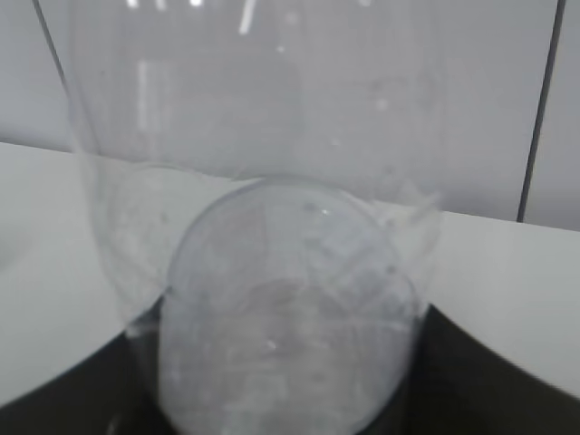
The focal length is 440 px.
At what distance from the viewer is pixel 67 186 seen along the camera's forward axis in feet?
1.369

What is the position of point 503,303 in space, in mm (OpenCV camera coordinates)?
(111, 53, 235)

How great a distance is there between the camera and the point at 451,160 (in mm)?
314

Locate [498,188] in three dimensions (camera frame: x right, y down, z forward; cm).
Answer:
(14.4, -0.8, 31.1)

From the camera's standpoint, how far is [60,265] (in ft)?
1.030

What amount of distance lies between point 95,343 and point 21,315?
0.211 ft

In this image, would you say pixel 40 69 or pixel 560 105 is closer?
pixel 560 105

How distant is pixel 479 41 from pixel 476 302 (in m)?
0.153

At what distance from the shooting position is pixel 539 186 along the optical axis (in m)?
0.300

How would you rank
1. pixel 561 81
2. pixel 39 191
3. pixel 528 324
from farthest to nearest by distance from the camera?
pixel 39 191, pixel 561 81, pixel 528 324

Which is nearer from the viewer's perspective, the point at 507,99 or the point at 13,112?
the point at 507,99

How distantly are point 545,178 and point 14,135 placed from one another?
0.542m

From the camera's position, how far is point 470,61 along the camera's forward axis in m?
0.276

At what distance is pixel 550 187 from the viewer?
0.298 m

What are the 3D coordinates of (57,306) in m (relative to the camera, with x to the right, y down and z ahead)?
(-0.145, 0.065, 0.277)

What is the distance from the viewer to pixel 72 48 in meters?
0.406

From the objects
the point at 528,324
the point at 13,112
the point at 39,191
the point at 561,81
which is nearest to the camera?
the point at 528,324

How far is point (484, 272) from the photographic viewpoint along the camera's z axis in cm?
25.5

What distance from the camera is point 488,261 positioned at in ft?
0.860

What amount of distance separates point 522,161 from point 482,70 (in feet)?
0.220

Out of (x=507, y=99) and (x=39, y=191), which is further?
(x=39, y=191)

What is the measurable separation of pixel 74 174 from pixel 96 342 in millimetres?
238

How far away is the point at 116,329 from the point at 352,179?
20.8cm
